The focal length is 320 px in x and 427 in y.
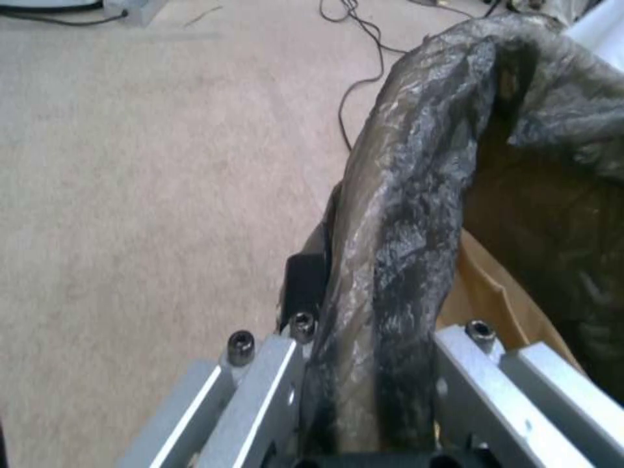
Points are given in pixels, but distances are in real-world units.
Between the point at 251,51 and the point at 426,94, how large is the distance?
43.12 inches

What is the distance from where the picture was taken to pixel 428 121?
11.3 centimetres

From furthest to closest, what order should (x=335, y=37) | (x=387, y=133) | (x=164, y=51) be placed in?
1. (x=335, y=37)
2. (x=164, y=51)
3. (x=387, y=133)

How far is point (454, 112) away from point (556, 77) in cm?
5.9

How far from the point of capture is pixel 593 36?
67.5 cm

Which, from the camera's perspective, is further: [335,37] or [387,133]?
[335,37]

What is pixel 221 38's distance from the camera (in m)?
1.096

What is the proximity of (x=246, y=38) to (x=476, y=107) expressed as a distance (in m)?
1.164

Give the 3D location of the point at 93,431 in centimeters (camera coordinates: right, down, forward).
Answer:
(-26.2, 17.3, 37.5)

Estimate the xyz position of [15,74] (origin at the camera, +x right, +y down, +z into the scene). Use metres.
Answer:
(-0.742, -0.310, 0.782)

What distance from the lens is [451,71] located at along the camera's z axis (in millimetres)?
122

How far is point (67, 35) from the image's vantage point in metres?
0.934

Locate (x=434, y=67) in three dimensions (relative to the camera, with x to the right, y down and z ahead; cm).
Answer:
(4.8, -5.0, 12.3)

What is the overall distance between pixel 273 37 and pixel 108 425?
108.7 centimetres

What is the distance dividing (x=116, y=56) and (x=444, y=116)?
3.554 ft

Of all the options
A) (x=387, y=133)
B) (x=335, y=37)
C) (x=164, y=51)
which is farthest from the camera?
(x=335, y=37)

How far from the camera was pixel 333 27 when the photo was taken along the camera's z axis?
1343 mm

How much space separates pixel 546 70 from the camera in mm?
136

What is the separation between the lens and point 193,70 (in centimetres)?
93.7

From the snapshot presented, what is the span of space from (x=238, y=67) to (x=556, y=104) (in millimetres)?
998

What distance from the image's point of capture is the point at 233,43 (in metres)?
1.093

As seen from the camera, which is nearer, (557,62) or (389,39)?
(557,62)
